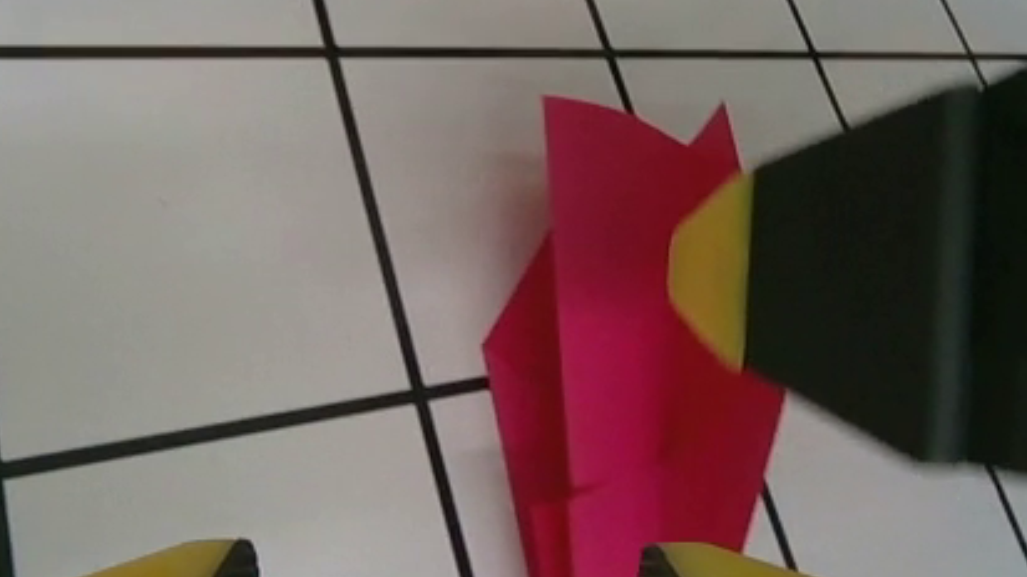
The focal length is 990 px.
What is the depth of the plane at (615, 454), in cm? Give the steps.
Actual span ~ 6.7 cm
Endpoints: (508, 475), (777, 425)
Apparent span = sqrt((777 - 508)**2 + (475 - 425)**2) = 274 px
Depth = focal length * actual span / apparent span = 990 * 6.7 / 274 = 24.2 cm
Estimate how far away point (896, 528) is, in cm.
29.8
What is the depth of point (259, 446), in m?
0.23
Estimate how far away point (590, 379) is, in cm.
24.4
